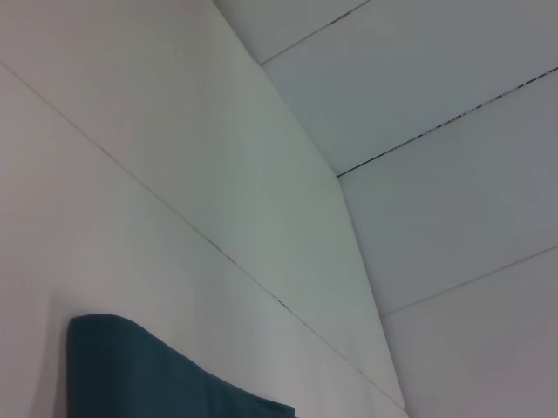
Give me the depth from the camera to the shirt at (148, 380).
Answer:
0.311 m
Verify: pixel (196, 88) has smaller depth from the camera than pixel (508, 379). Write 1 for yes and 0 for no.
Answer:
1
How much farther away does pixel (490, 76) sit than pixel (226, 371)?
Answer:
0.717 m
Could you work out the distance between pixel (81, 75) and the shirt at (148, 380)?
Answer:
0.251 m
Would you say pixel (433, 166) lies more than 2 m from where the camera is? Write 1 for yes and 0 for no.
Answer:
0
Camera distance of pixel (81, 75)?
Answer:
0.427 m
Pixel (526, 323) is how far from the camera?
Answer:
0.934 m
